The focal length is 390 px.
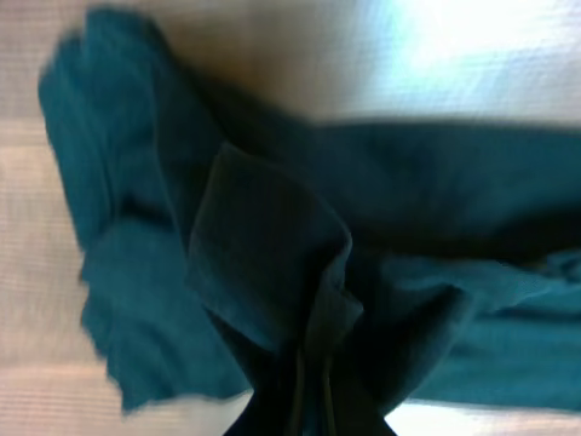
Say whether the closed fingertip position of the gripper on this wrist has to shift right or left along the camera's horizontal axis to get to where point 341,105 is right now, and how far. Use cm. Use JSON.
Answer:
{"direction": "right", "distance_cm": 1.9}

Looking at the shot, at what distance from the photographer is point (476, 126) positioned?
6.93 inches

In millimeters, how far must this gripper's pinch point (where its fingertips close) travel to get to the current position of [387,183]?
118

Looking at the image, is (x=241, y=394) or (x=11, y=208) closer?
(x=11, y=208)

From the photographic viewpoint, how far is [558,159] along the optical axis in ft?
0.579

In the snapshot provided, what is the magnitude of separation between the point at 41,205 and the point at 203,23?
0.135 m

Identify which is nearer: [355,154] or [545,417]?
[355,154]

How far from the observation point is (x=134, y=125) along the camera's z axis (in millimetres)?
194

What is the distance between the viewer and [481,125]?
0.576ft

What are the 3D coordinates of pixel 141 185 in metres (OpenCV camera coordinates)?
(-0.076, -0.016, 0.206)

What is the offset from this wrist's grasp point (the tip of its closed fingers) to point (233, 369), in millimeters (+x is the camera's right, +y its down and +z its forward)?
(-42, 63, 158)

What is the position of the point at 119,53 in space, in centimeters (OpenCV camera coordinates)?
(-7.5, -7.3, 17.8)

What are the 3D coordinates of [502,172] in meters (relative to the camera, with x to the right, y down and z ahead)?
(0.102, -0.022, 0.182)

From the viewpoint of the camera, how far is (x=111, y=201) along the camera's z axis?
0.689ft

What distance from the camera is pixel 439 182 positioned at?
0.188 m

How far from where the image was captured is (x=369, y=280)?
7.82 inches

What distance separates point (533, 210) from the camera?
7.39 inches

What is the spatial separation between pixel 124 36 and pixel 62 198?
96 mm

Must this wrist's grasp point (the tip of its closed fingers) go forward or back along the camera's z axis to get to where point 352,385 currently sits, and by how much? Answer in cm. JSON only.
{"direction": "back", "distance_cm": 2.6}

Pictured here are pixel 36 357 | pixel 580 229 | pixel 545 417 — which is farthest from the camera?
pixel 36 357

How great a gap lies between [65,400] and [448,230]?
11.32 inches

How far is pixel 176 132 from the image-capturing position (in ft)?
0.608

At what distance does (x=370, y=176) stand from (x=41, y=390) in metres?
0.277

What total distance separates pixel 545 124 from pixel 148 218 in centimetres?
19.9

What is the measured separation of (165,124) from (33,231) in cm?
11.2

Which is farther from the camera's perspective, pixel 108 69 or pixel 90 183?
pixel 90 183

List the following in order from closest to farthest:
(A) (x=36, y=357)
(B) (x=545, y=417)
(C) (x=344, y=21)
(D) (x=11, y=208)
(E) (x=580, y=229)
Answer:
1. (C) (x=344, y=21)
2. (E) (x=580, y=229)
3. (D) (x=11, y=208)
4. (B) (x=545, y=417)
5. (A) (x=36, y=357)
